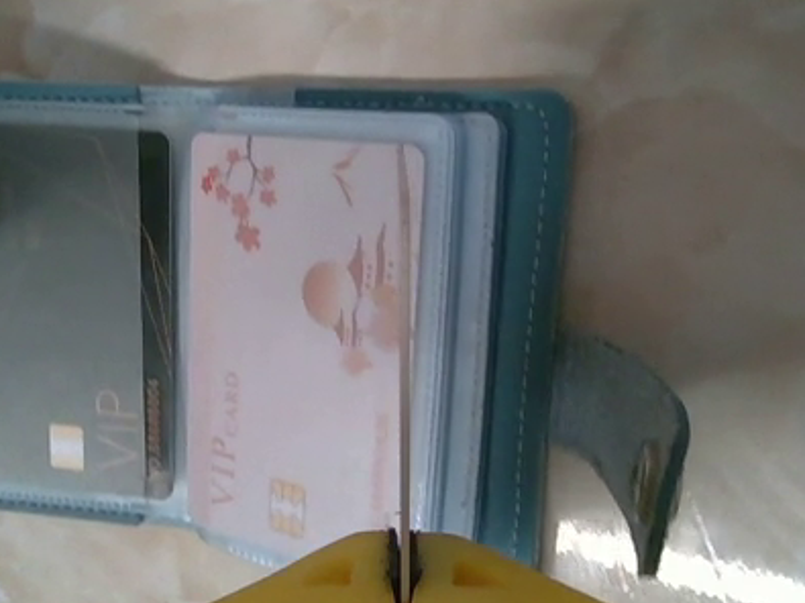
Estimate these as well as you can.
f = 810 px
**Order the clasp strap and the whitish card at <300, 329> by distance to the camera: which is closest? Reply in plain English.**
The clasp strap is closest.

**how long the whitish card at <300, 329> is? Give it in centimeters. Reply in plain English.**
Around 8.7cm long.

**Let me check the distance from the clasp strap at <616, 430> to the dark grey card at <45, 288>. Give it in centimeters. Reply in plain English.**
Somewhere around 13.0cm.

